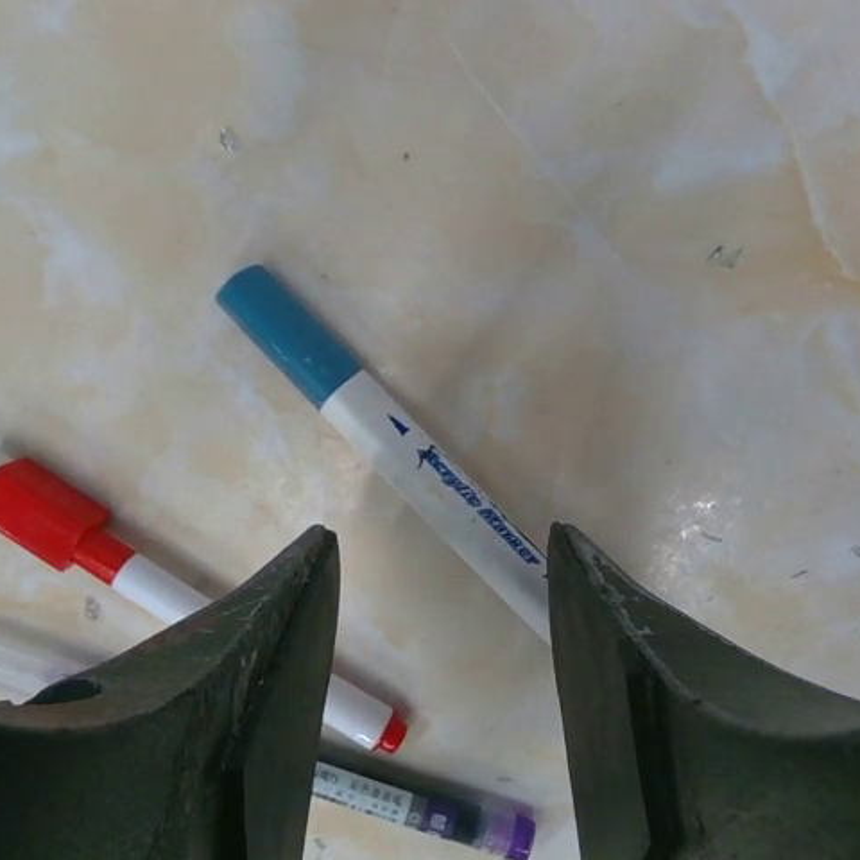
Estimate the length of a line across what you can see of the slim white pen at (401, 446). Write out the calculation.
Physical size ≈ 1.3 cm
Edges: (376, 471), (420, 429)
Apparent size = √((420 − 376)² + (471 − 429)²) = 61 px
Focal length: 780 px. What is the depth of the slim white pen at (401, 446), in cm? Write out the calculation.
Distance = focal length × physical size / apparent size = 780 × 1.3 / 61 = 16.6 cm
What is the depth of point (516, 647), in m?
0.169
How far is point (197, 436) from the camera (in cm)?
16.8
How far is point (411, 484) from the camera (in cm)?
16.0
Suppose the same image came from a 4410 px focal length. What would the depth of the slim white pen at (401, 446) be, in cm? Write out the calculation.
Distance = focal length × physical size / apparent size = 4410 × 1.3 / 61 = 94.0 cm
